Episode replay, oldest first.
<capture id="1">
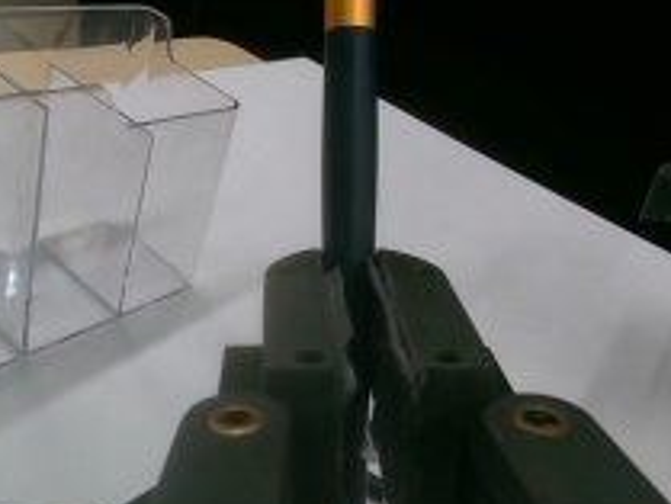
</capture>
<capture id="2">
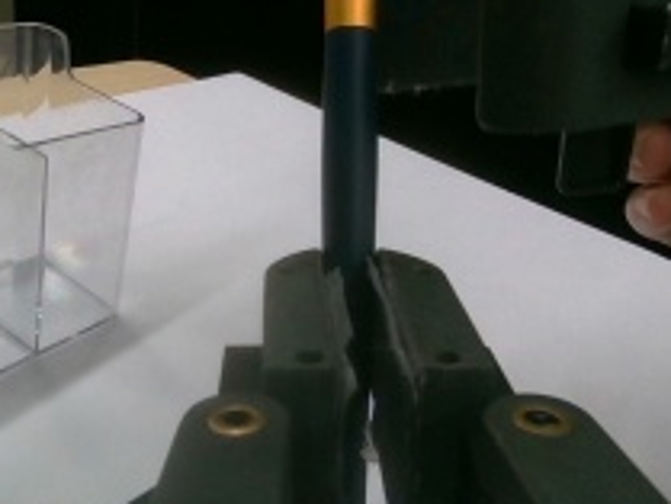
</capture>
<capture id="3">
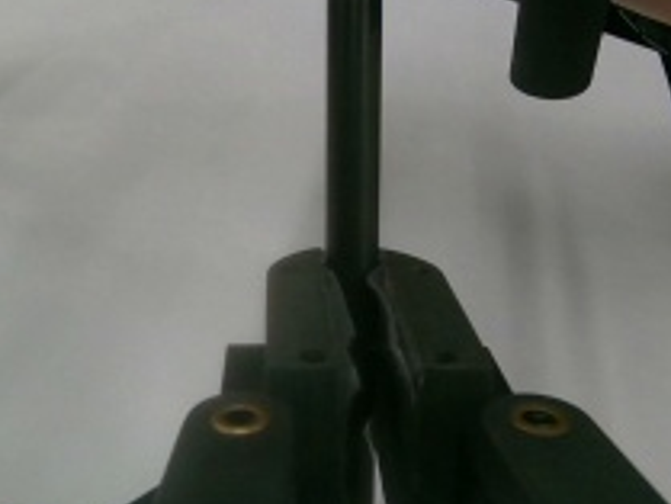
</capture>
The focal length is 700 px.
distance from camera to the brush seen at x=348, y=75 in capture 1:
9.5 cm
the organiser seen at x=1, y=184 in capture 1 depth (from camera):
18.7 cm
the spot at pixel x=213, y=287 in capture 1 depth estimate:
30.2 cm
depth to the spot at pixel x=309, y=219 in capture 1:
37.7 cm
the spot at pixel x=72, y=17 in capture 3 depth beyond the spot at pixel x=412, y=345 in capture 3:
22.5 cm
